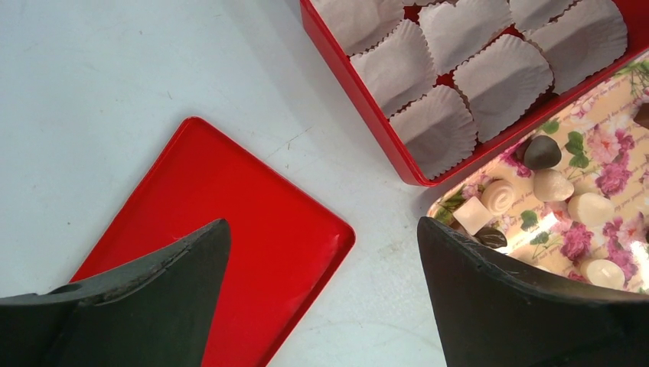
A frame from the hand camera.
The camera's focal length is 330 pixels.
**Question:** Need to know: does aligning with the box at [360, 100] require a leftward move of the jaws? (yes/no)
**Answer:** no

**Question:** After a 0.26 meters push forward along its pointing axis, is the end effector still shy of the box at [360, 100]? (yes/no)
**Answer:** no

